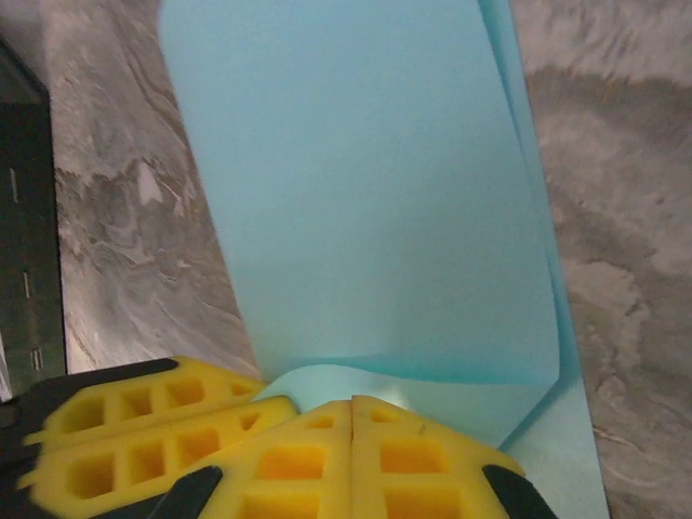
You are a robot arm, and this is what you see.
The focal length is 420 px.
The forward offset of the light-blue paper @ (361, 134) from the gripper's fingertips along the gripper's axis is 0.023m.
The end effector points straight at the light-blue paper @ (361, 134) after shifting 0.002m to the right and 0.058m up.
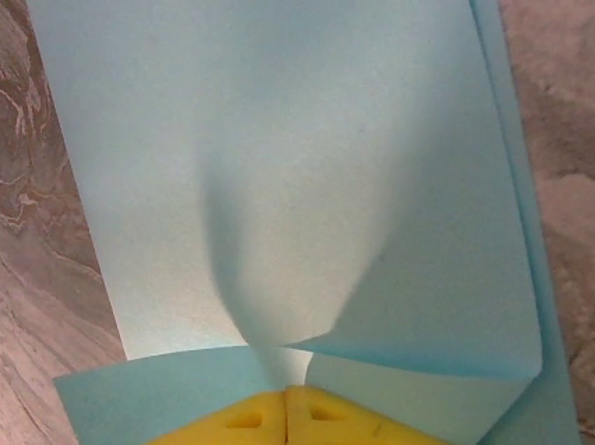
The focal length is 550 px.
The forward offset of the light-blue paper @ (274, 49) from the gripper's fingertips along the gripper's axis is 0.020m.
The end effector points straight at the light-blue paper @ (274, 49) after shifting 0.002m to the left and 0.058m up.
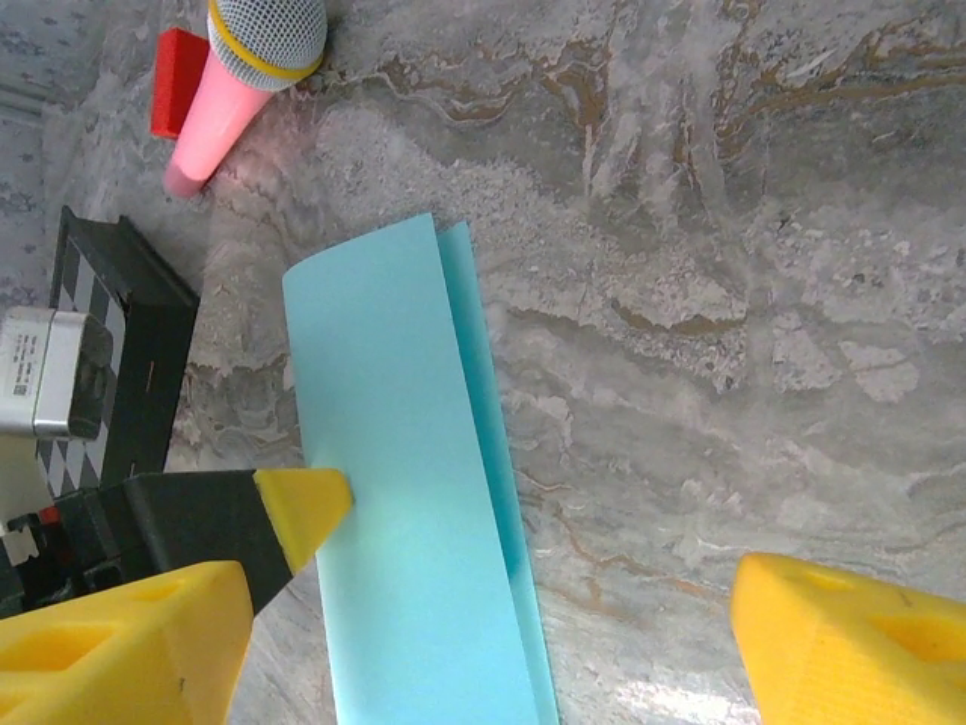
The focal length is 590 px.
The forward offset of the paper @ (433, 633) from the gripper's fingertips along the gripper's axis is 0.089m.
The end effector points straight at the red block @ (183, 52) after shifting 0.177m to the left and 0.091m up.
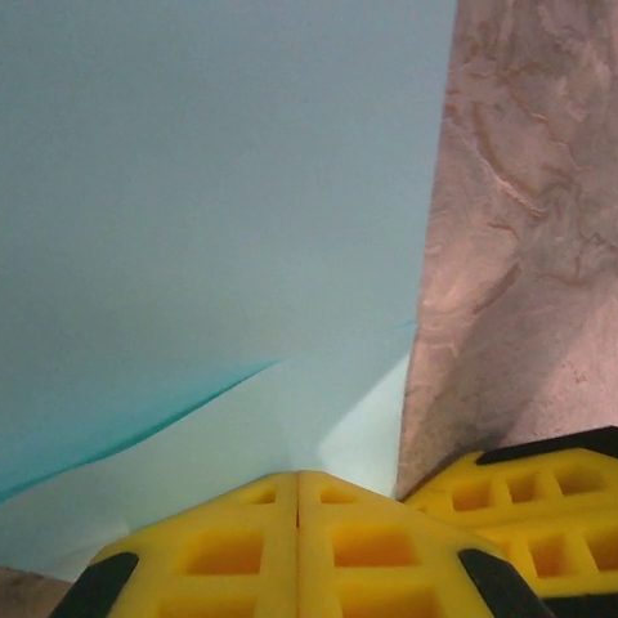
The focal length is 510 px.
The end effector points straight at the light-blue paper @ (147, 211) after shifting 0.020m to the left and 0.054m up.
